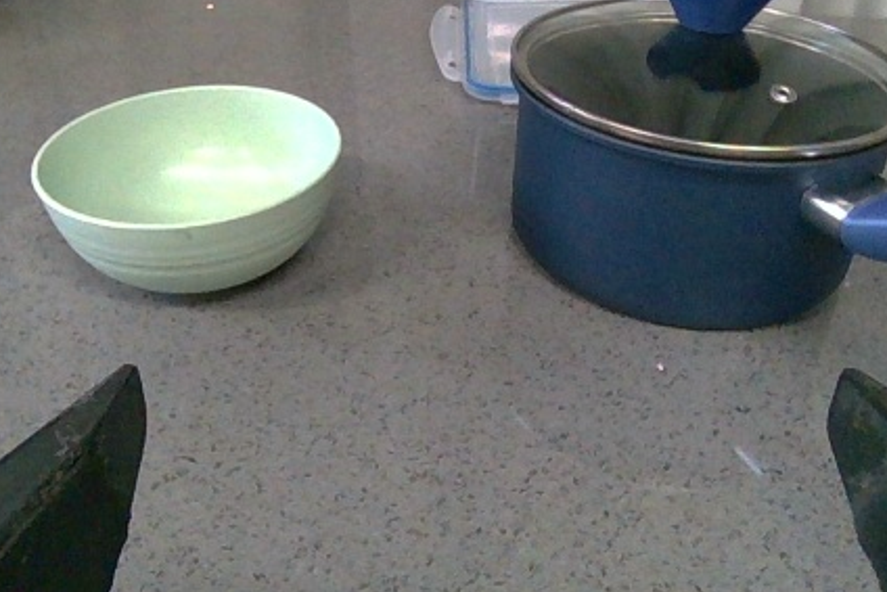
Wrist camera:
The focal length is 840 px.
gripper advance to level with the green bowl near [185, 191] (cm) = 28.7
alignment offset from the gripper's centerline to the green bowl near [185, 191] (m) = left: 0.118 and down: 0.134
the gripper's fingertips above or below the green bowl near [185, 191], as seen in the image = below
